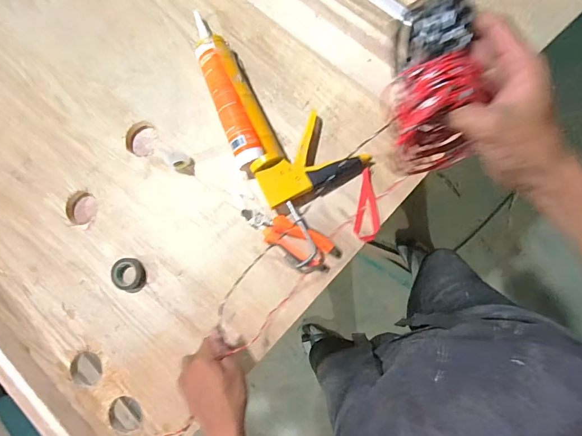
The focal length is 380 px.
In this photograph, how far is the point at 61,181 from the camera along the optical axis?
663 mm

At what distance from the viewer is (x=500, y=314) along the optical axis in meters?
0.478

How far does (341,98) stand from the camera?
61.1cm

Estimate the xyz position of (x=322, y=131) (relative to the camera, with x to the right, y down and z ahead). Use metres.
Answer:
(0.050, -0.141, 0.611)

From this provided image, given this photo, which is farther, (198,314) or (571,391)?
(198,314)

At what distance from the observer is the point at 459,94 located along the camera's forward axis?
0.286m

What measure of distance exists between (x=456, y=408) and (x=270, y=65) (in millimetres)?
551

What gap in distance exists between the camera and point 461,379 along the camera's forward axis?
35.2 centimetres

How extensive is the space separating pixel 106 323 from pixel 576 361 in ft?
2.066

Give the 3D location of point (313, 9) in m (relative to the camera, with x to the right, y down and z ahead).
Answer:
(0.035, -0.337, 0.608)

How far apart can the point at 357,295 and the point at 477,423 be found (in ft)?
3.896

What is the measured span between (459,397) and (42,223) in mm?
688

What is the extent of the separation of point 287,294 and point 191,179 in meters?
0.250

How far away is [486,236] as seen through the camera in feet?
4.680

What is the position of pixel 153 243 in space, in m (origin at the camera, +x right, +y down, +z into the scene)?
(-0.233, 0.044, 0.623)

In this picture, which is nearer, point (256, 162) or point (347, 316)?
point (256, 162)

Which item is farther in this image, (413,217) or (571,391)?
(413,217)

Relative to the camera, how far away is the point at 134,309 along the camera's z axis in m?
0.618

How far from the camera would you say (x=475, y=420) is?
0.990ft

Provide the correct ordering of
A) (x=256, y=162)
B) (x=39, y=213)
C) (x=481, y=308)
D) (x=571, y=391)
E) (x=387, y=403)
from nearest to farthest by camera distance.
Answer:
(x=571, y=391), (x=387, y=403), (x=481, y=308), (x=256, y=162), (x=39, y=213)

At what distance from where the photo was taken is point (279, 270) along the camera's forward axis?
588 millimetres

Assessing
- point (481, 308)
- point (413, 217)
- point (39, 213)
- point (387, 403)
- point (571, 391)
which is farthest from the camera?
point (413, 217)

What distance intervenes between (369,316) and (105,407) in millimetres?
1030
